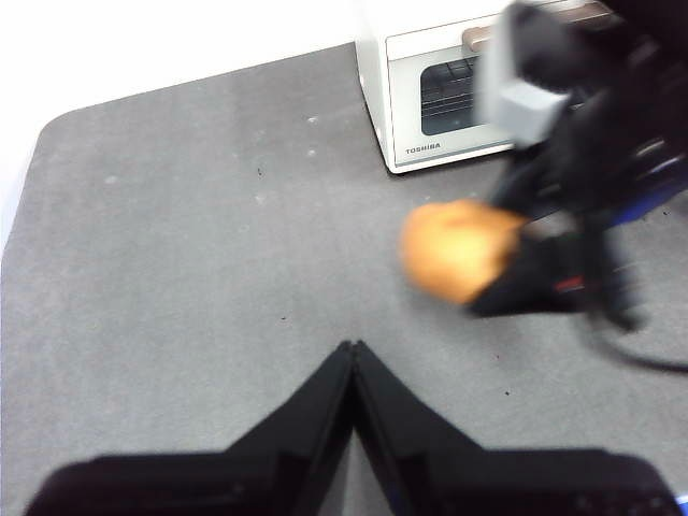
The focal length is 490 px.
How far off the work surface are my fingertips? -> 12.4 in
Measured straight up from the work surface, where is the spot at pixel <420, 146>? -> 2.1 in
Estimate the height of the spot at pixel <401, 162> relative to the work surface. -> 1.4 in
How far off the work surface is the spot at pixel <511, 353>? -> 0.0 in
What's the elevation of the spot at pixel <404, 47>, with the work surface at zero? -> 7.2 in
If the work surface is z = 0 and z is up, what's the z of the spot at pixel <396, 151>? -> 2.1 in
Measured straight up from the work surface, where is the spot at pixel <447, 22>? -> 7.8 in
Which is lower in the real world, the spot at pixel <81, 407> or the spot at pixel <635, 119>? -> the spot at pixel <81, 407>
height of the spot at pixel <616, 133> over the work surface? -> 10.1 in
